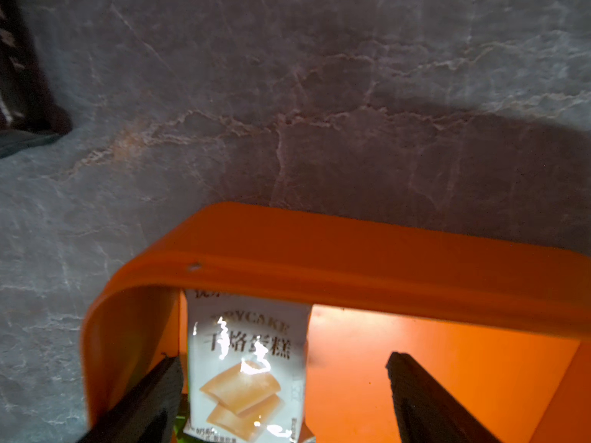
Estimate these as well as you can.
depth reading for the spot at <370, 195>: 108 mm
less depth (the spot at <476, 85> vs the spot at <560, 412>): the spot at <476, 85>
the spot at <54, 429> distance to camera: 145 mm
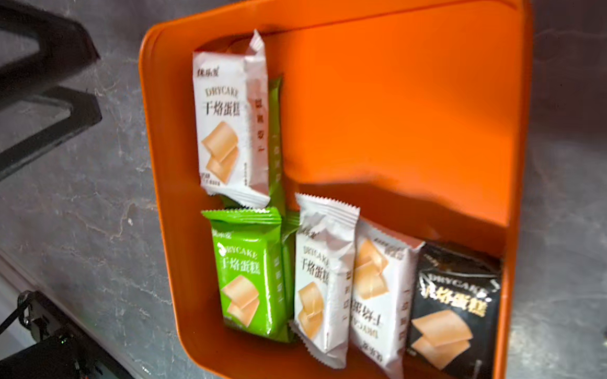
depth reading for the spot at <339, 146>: 208 mm
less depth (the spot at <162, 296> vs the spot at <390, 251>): the spot at <390, 251>
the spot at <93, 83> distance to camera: 343 mm
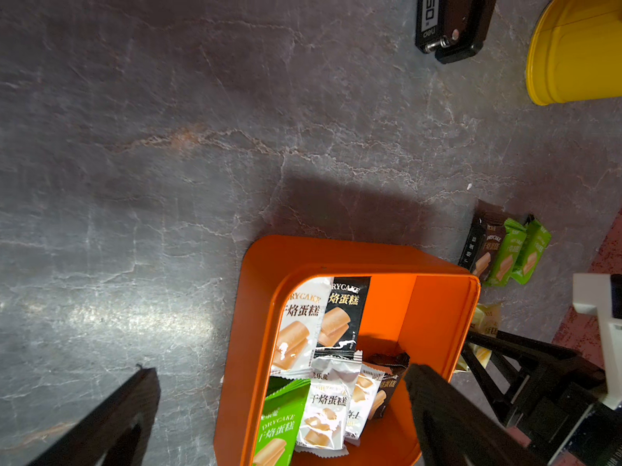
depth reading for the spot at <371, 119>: 200 mm
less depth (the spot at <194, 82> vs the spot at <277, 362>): the spot at <194, 82>
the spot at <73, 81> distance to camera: 108 mm
